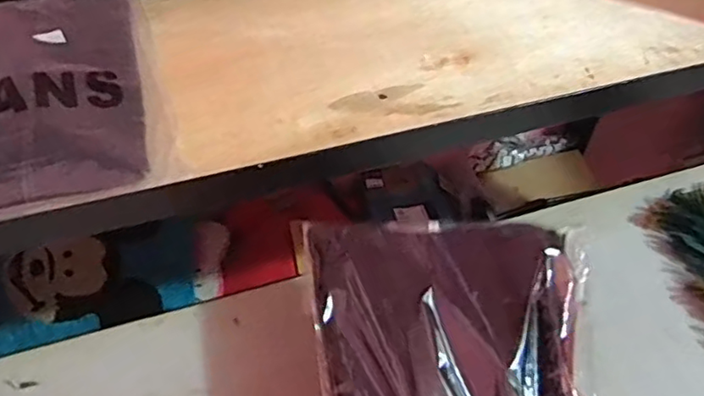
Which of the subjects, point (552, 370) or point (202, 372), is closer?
point (552, 370)

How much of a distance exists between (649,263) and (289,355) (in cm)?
48.6

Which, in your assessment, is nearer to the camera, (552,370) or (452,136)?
(552,370)

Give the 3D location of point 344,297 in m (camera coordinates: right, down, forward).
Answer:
(-0.007, 0.098, 0.596)

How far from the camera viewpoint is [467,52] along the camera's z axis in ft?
2.673

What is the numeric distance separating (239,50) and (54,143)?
10.20 inches

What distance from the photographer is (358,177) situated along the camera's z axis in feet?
4.502

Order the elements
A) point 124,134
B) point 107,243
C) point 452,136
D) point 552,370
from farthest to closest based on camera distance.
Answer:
point 452,136, point 107,243, point 124,134, point 552,370

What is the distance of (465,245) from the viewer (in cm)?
63.3

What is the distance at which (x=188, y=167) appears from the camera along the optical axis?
667mm

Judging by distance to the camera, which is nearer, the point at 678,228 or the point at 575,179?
the point at 678,228

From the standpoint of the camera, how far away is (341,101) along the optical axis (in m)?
0.759

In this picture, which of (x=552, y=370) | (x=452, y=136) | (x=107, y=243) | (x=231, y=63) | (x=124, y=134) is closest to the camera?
(x=552, y=370)

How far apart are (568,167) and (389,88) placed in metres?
0.777

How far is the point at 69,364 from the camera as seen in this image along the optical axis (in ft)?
2.383

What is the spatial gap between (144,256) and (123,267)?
0.045 metres

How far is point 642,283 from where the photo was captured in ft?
2.550

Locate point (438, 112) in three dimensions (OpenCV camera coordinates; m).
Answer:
(0.104, -0.103, 0.737)

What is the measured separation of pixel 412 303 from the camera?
589mm

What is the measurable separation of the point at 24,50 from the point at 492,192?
3.131 feet

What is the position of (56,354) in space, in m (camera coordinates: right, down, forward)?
(-0.353, 0.187, 0.729)

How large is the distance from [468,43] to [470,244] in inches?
12.57

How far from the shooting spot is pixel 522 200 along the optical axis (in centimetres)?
134.8
